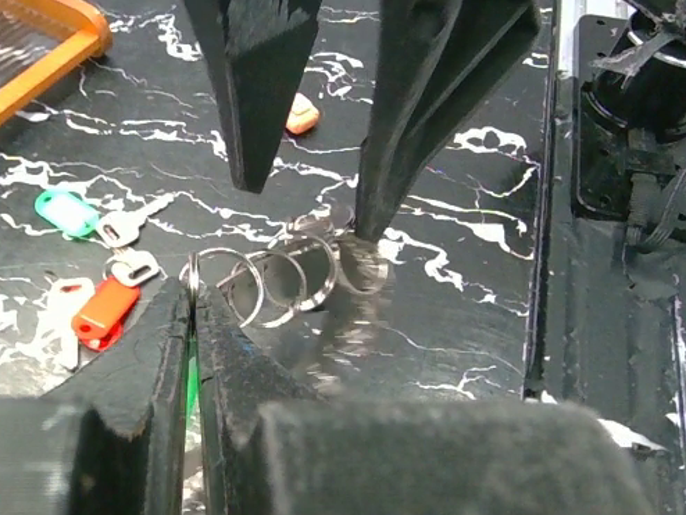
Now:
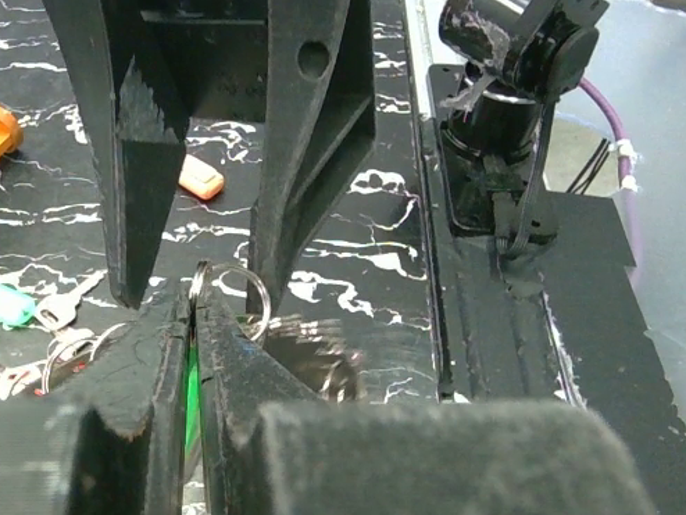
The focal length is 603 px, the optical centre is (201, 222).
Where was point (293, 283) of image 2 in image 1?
[379, 239]
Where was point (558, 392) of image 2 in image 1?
[672, 415]
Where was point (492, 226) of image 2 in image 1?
[625, 212]
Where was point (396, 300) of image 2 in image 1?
[492, 277]
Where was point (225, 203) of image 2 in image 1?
[317, 140]
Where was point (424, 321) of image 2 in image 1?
[521, 306]
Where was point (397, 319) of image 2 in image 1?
[490, 299]
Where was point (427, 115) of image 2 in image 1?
[567, 74]
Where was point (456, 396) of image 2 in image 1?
[543, 395]
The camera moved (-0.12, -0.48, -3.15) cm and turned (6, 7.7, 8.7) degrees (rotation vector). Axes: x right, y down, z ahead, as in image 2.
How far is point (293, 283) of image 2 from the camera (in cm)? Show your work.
In image 1: (379, 239)
Lens distortion: small
Without the rotation = (379, 239) rotated by (-6, -7.7, -8.7) degrees = (300, 280)
Parallax in x = 300 - 293 = 7 px, too small to triangulate
Depth by eye: about 39.1 cm
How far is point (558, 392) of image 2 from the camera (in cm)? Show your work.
In image 1: (672, 415)
Lens distortion: too large to triangulate
Depth by eye: about 33.4 cm
